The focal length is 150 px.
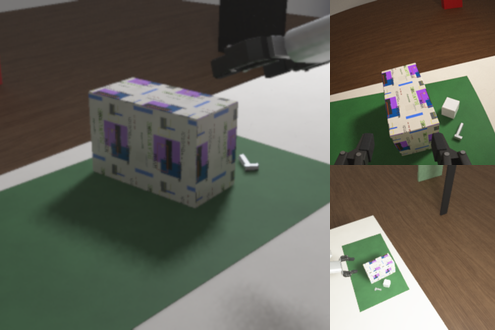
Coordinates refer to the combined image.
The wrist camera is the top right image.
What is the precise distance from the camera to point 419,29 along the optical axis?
2.062 m

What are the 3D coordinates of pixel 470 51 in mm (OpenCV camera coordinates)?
(634, -325, 1540)

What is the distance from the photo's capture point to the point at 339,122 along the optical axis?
1.173ft

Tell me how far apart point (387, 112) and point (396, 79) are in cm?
7.5

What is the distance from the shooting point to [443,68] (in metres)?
0.448

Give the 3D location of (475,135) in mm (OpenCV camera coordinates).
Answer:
(133, 111, 288)

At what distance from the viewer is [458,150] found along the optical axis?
27.3 centimetres

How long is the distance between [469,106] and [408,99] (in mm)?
168

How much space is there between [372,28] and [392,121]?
8.021 feet

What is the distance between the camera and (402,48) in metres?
1.768

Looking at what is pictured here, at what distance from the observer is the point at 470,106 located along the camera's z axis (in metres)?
0.341

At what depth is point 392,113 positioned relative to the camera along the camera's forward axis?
0.239 m

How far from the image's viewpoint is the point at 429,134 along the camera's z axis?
9.31 inches

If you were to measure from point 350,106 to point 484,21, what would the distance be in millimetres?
2330
